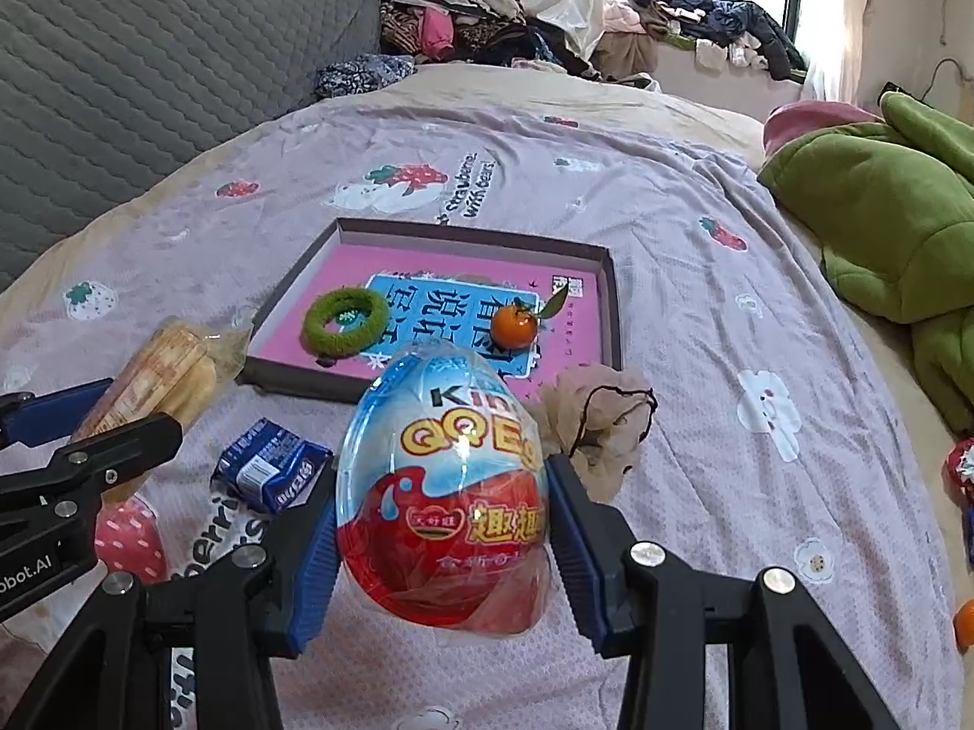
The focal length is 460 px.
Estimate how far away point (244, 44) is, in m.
0.88
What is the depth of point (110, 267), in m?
0.47
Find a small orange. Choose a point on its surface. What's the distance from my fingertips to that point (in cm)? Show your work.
Where the fingertips would meet: at (454, 475), depth ≈ 12.9 cm
Small orange: at (514, 325), depth ≈ 36.8 cm
Forward = object depth − fingertip depth = 36.8 − 12.9 = 23.9 cm
Right of the fingertips ≈ 5.1 cm
Down from the fingertips ≈ -5.4 cm
Total distance = √(forward² + right² + down²) = √(23.9² + 5.1² + (-5.4)²) = 25.0 cm
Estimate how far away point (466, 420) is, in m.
0.10
